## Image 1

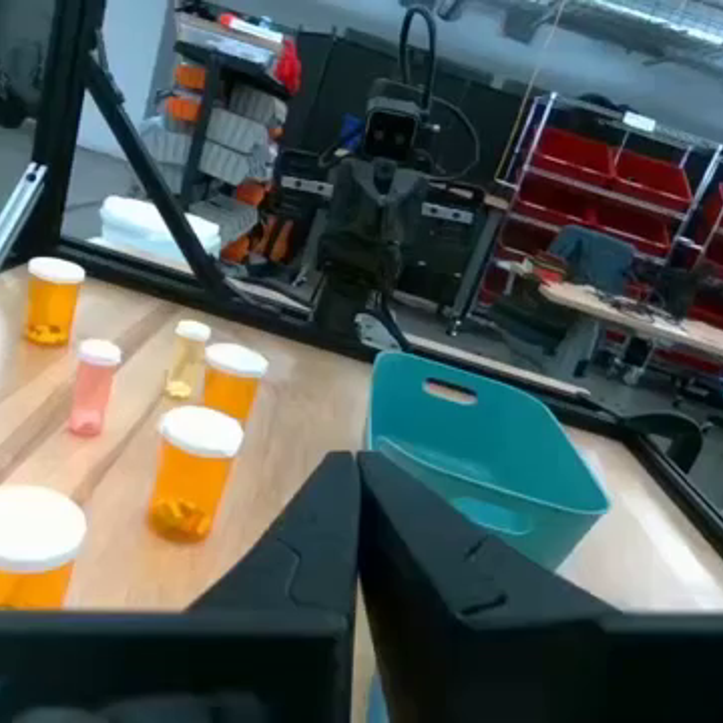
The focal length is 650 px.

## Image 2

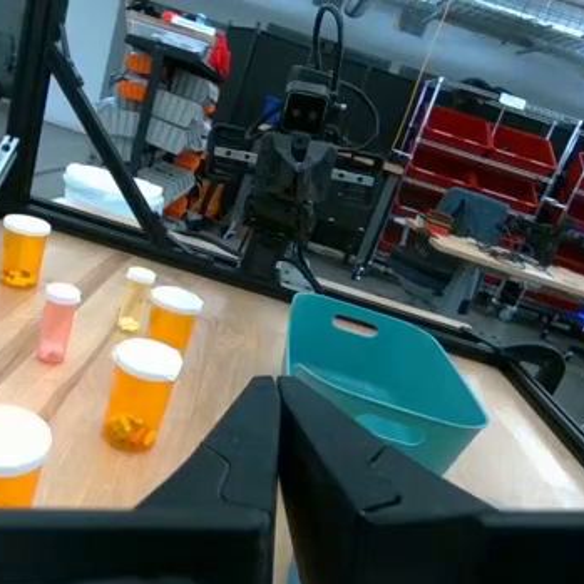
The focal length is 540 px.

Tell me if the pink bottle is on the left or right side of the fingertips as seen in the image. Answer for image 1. left
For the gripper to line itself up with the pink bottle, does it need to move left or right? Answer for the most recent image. left
